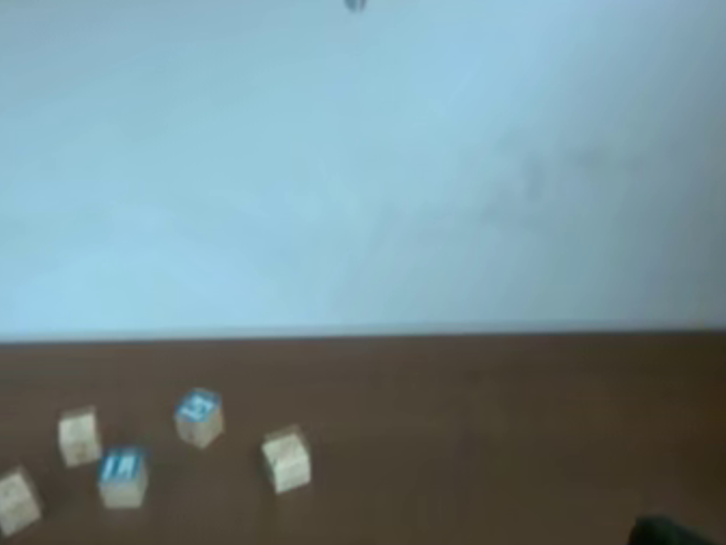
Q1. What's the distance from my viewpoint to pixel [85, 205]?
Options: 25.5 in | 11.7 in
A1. 25.5 in

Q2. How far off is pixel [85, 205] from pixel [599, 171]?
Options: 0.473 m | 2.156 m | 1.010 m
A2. 0.473 m

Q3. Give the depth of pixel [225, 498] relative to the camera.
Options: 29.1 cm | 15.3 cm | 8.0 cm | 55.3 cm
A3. 55.3 cm

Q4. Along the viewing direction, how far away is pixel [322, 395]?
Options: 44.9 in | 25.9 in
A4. 25.9 in

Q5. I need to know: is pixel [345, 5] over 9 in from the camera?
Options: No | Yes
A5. Yes

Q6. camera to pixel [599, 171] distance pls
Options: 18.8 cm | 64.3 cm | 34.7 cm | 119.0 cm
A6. 64.3 cm

